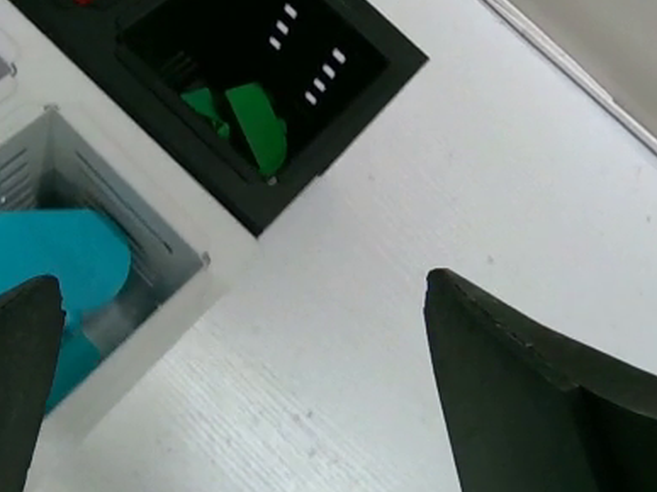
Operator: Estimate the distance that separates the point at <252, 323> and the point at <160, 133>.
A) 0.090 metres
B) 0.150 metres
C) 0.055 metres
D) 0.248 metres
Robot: B) 0.150 metres
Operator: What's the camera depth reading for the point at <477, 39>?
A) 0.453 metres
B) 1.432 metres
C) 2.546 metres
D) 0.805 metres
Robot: A) 0.453 metres
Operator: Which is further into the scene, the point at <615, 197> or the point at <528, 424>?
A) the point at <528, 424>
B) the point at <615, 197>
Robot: B) the point at <615, 197>
